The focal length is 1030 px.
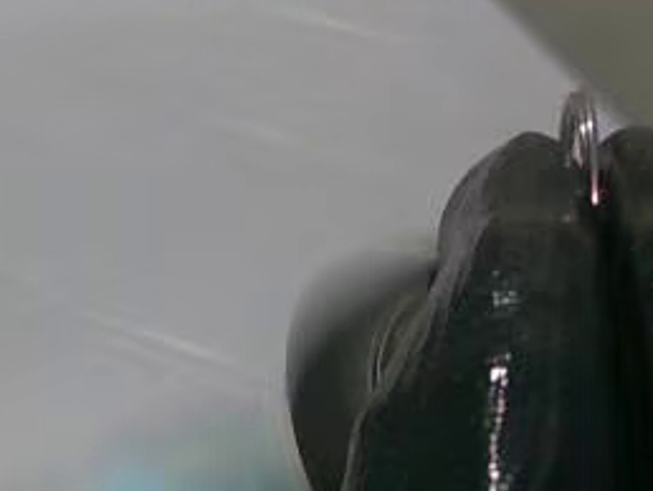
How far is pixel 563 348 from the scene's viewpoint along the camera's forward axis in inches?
2.53

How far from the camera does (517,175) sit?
0.084 metres

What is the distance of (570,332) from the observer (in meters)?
0.065

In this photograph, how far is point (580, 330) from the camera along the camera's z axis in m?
0.066

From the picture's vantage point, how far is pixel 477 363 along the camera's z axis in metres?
0.064

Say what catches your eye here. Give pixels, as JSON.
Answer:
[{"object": "thin silver metal key ring", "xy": [578, 132]}]

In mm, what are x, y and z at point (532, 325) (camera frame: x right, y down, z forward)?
(13, 5, 65)

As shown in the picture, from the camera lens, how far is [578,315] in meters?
0.067

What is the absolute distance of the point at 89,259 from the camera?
1.121 feet

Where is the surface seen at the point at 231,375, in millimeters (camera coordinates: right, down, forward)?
(-24, 34, 289)

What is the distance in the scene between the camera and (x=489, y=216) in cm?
7.7
